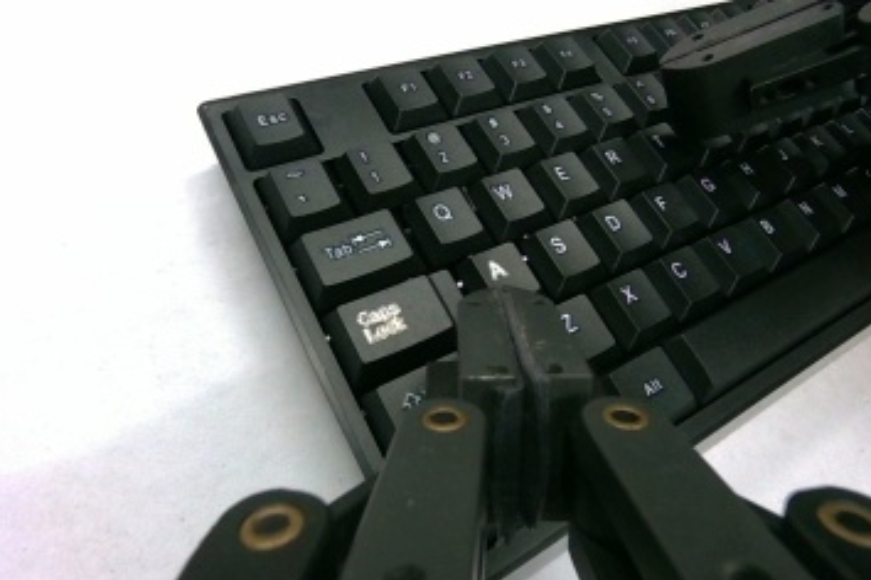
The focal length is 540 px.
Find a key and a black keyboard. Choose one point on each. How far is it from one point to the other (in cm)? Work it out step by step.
Key: pixel (389, 330), depth ≈ 11.3 cm
Black keyboard: pixel (449, 175), depth ≈ 13.6 cm
Offset in the image plane ≈ 4.0 cm
Depth offset = 13.6 - 11.3 = 2.3 cm
Straight-line distance = √(offset in the image plane² + depth offset²) = √(4.0² + 2.3²) = 4.6 cm
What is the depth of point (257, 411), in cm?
11.8
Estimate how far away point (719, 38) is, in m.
0.142
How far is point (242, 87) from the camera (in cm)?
16.3
